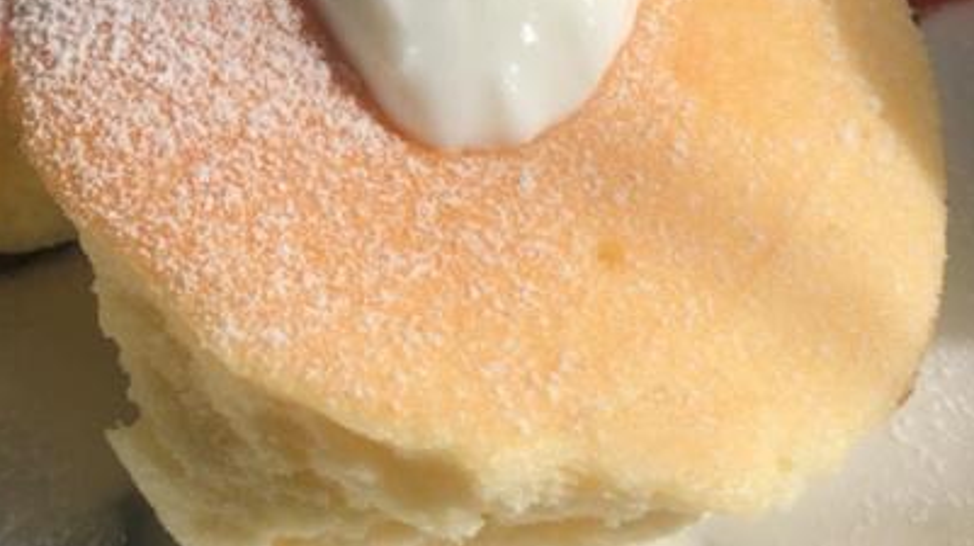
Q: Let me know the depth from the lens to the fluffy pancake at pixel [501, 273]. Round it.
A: 23cm.
